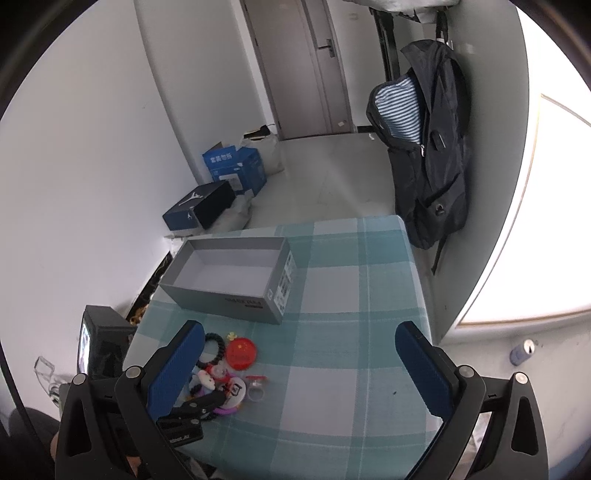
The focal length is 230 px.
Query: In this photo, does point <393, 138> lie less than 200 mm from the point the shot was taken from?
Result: No
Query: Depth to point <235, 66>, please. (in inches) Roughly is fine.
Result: 59
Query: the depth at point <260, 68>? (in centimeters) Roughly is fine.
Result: 175
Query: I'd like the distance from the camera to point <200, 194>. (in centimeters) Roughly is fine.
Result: 112
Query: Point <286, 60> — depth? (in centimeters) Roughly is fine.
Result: 168
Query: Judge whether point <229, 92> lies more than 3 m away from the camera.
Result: No
